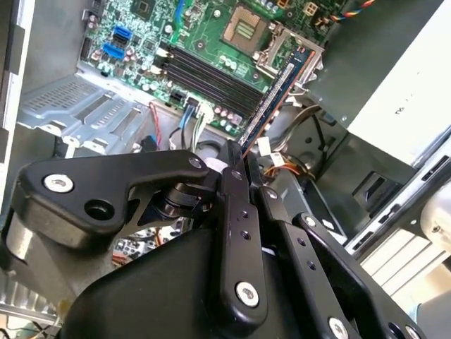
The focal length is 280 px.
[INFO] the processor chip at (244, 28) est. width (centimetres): 4
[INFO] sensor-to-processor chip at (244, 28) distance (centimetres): 31
